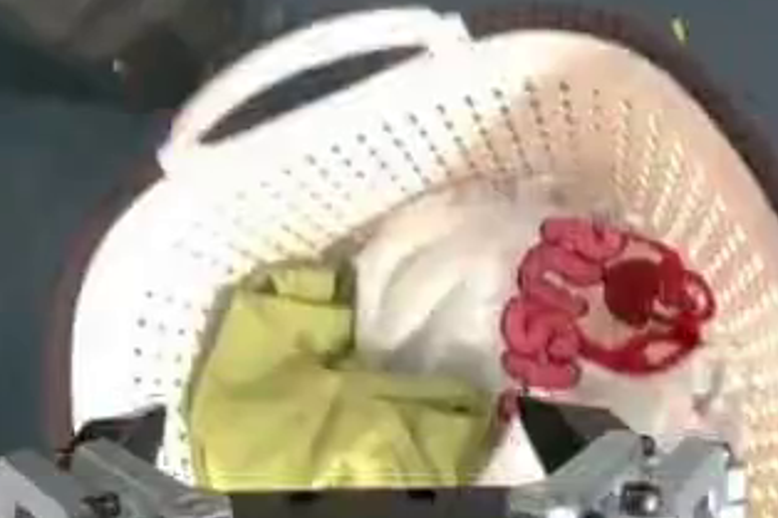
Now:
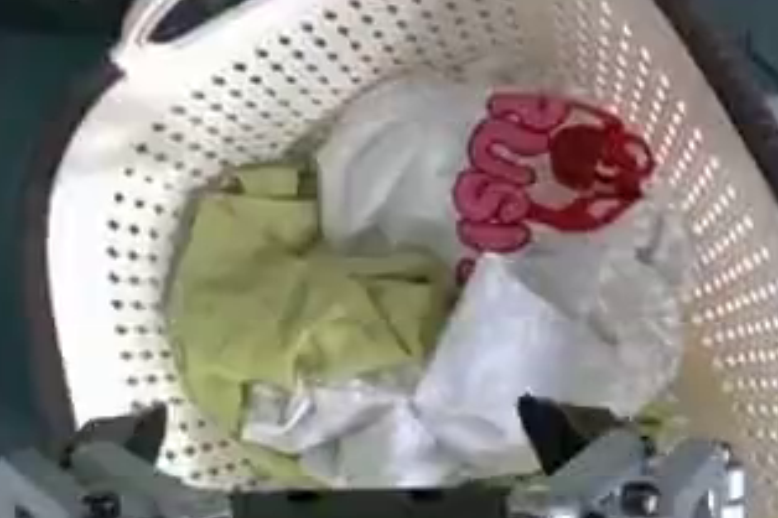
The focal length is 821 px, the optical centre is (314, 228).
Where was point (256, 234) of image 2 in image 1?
[287, 339]
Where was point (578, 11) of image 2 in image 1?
[644, 142]
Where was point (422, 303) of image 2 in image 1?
[462, 437]
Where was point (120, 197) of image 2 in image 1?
[151, 293]
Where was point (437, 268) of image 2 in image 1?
[478, 400]
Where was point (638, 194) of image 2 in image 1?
[696, 340]
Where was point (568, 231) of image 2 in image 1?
[621, 374]
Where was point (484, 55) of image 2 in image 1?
[538, 173]
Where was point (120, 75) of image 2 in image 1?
[165, 174]
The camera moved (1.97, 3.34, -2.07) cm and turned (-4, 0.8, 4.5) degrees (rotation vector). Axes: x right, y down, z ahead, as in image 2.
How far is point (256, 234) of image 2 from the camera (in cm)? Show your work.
Match in image 1: (287, 339)
Lens distortion: small
Corrected for the turn = (287, 339) rotated by (4, -0.8, -4.5) degrees = (282, 283)
Shift in y = 283 - 234 = 49 px
Pixels from centre = 283 - 228 = 55 px
Depth = (focal length * move down - pixels from centre * move ahead) / shift = (821 * 3.34 - 55 * (-2.07)) / 49 = (2742.14 - (-113.85)) / 49 = 2855.99 / 49 = 58.3 cm
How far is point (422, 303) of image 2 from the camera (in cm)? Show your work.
Match in image 1: (462, 437)
Lens distortion: small
Corrected for the turn = (462, 437) rotated by (4, -0.8, -4.5) degrees = (462, 365)
Shift in y = 365 - 303 = 62 px
Pixels from centre = 365 - 228 = 137 px
Depth = (focal length * move down - pixels from centre * move ahead) / shift = (821 * 3.34 - 137 * (-2.07)) / 62 = (2742.14 - (-283.59)) / 62 = 3025.73 / 62 = 48.8 cm
